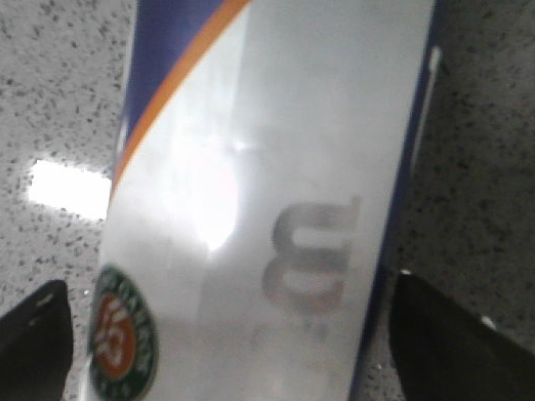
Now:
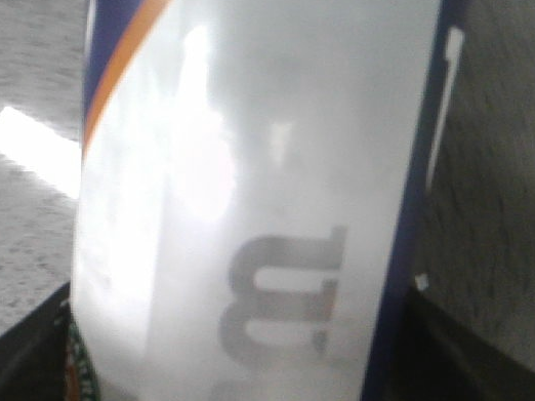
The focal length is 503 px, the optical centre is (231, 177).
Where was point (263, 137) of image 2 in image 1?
moved
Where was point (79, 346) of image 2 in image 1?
on the gripper
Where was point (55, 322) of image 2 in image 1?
on the gripper
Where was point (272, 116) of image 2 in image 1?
moved
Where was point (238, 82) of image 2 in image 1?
moved
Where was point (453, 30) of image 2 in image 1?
moved
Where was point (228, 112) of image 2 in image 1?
moved
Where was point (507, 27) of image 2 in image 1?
out of view
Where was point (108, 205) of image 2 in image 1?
moved
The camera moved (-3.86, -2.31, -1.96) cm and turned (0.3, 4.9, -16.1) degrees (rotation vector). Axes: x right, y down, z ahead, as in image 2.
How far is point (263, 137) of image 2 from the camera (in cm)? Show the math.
Same point in image 1: it moved, so can't triangulate
Estimated depth ~ 7.3 cm
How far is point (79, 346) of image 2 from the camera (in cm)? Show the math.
Same point in image 1: it moves with the camera, so can't triangulate
Estimated depth ~ 9.0 cm
